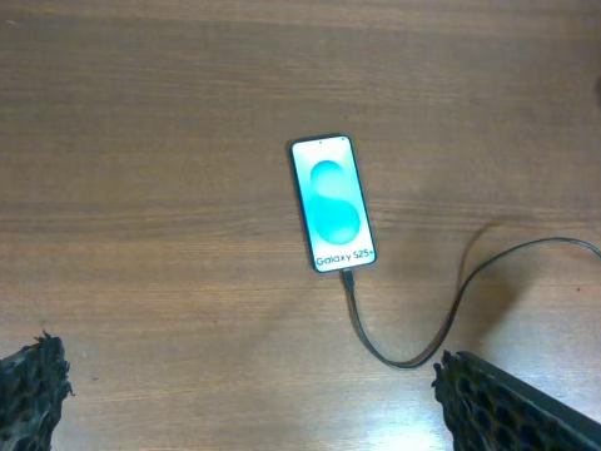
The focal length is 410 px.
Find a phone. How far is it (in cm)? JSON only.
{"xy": [324, 162], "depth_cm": 49.0}
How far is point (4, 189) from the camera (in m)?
0.45
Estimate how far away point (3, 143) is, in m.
0.46
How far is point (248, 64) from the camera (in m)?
0.51
